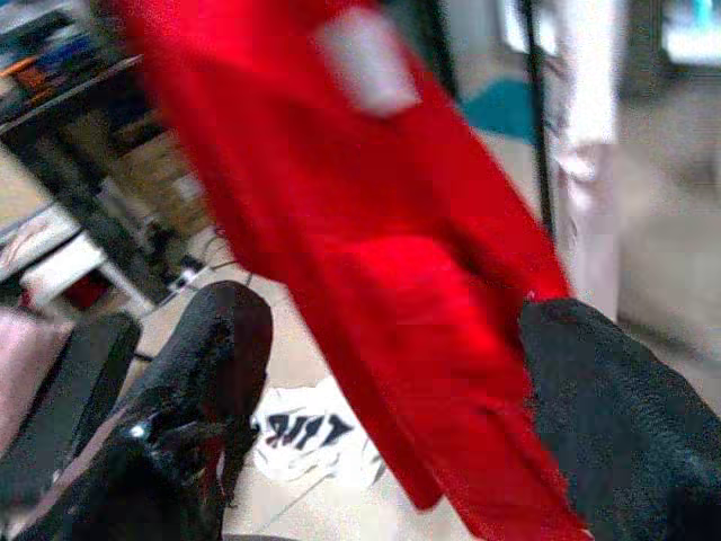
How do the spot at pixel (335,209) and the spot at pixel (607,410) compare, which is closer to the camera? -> The spot at pixel (607,410)
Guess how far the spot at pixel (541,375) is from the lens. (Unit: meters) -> Approx. 0.093 metres
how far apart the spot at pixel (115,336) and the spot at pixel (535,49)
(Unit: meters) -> Approx. 0.862 metres
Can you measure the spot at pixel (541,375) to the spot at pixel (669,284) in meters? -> Approx. 1.024 metres
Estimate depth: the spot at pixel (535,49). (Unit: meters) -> Approx. 0.545 metres
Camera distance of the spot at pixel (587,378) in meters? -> Approx. 0.075 metres
